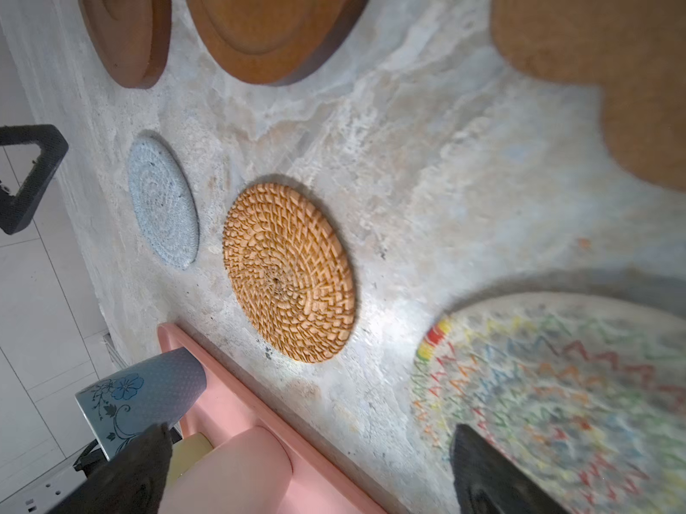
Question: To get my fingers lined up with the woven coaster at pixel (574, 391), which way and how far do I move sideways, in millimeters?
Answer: Estimate: 90 mm to the right.

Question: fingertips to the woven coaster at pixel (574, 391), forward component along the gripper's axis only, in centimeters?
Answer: Roughly 0.6 cm.

